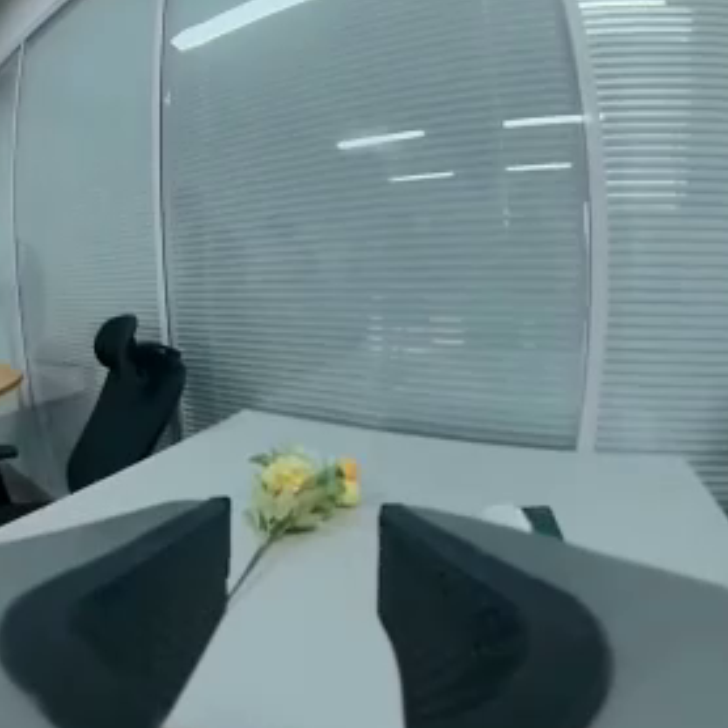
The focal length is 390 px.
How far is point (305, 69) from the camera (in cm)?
85.7
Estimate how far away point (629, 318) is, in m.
0.606
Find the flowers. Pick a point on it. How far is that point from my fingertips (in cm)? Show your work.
Where the fingertips would meet: at (285, 493), depth ~ 10.7 cm
Flowers: at (299, 491), depth ~ 51.8 cm
Ahead = object depth - fingertip depth = 51.8 - 10.7 = 41.1 cm
Right of the fingertips ~ -0.8 cm
Down from the fingertips ~ 20.0 cm
Straight-line distance = sqrt(ahead**2 + right**2 + down**2) = sqrt(41.1**2 + (-0.8)**2 + 20.0**2) = 45.7 cm
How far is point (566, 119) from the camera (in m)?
0.621
